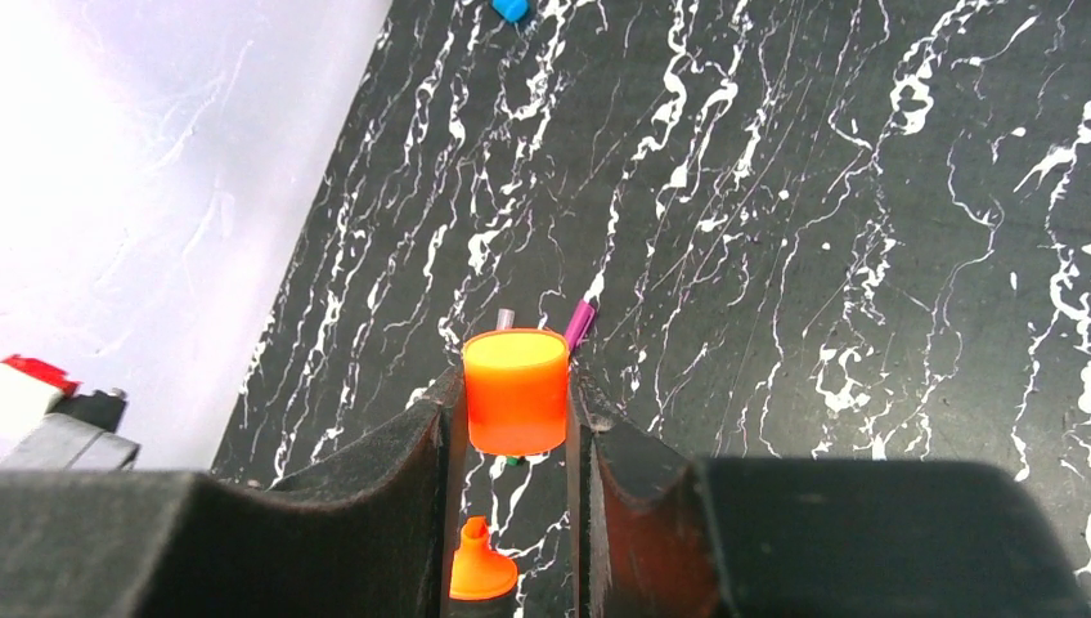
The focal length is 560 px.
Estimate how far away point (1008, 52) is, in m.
0.352
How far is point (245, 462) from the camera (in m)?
0.594
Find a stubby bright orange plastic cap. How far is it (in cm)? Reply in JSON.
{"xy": [512, 359], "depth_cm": 13.6}
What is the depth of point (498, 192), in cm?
51.8
